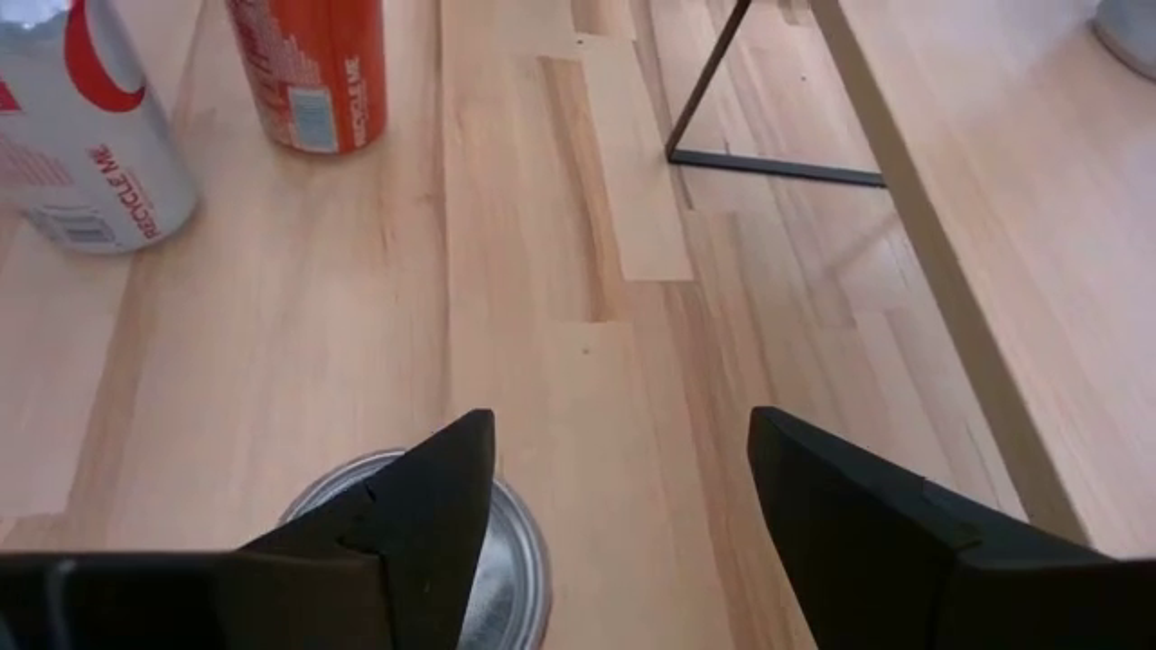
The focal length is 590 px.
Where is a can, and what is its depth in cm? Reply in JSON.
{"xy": [311, 42], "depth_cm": 24.5}
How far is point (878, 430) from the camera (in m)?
0.306
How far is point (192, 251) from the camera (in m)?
0.266
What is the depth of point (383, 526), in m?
0.063
